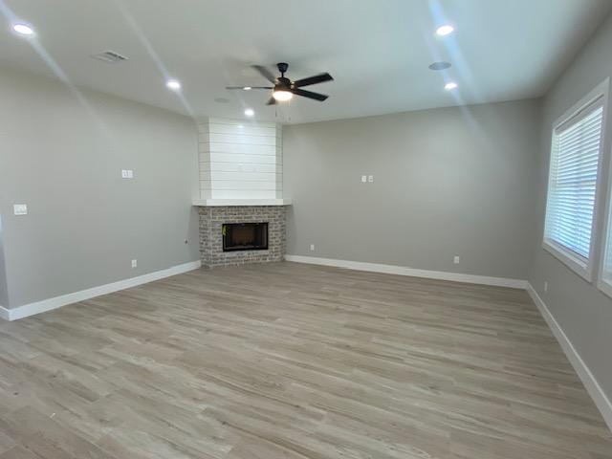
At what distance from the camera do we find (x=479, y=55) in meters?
3.19

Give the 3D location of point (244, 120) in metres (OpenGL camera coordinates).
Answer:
(-1.16, 2.06, -6.15)

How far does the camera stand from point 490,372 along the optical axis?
266 centimetres

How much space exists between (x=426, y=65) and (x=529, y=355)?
3002 mm

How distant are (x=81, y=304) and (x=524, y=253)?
6.24m

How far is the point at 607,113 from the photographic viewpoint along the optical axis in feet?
7.83

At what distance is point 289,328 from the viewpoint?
350 cm

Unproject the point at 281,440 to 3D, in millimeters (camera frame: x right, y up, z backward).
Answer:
(-144, -1242, -1921)

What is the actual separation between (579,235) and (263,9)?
130 inches

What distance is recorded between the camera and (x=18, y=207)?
366cm

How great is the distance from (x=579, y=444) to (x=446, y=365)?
96cm

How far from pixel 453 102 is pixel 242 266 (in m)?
4.56

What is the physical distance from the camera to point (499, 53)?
3.12 meters

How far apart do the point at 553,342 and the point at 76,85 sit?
6.13 meters

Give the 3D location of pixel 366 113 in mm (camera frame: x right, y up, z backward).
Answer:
(1043, 1996, -5602)

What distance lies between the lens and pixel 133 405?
2219 mm

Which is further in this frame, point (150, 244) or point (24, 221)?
point (150, 244)

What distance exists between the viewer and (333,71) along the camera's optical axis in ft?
11.9

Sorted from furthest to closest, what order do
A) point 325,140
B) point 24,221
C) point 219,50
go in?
point 325,140 → point 24,221 → point 219,50

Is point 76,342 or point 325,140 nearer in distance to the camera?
point 76,342

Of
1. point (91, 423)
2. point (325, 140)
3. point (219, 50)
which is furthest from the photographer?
point (325, 140)

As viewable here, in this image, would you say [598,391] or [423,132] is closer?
[598,391]

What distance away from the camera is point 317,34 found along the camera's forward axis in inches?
110
